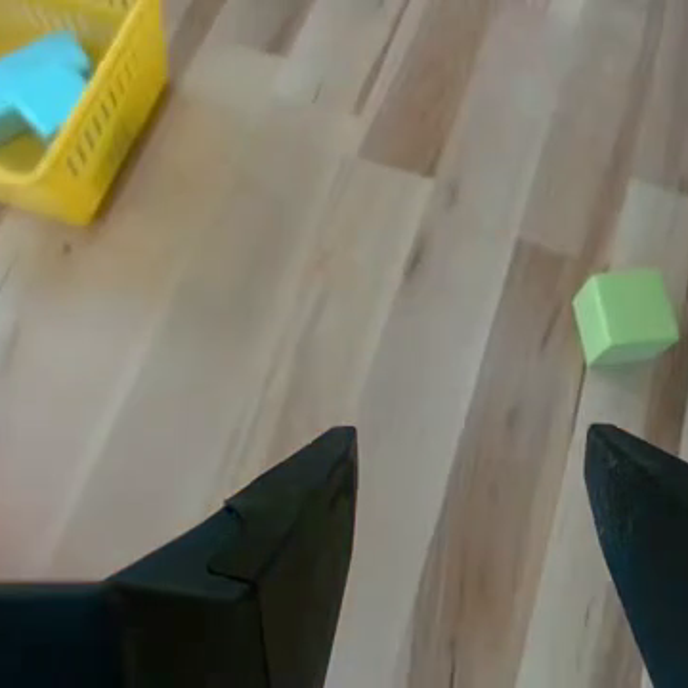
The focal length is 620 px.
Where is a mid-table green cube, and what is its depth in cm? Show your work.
Pixel: (625, 314)
Edge pixels: (578, 326), (673, 306)
Apparent size = √((673 − 578)² + (326 − 306)²) = 97 px
Physical size ≈ 3.8 cm
Distance from the camera = focal length × physical size ÷ apparent size = 620 × 3.8 ÷ 97 = 24.3 cm
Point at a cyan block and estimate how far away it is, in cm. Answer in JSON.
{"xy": [18, 86], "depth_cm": 27.2}
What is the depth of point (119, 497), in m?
0.237
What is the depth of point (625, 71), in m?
0.319
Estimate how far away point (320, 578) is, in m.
0.079
